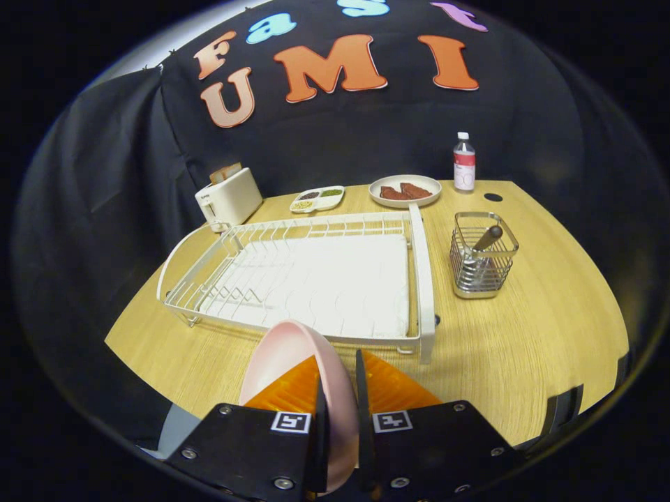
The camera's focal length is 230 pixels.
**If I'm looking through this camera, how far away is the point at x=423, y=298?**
Looks like 6.7 inches.

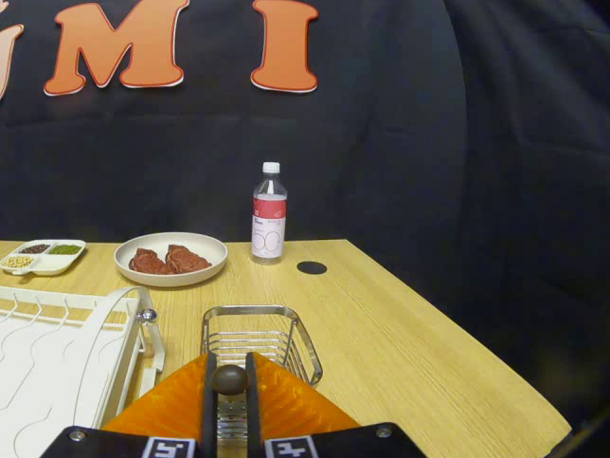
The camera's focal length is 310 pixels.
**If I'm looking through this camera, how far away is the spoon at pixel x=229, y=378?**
Looks like 4.1 inches.

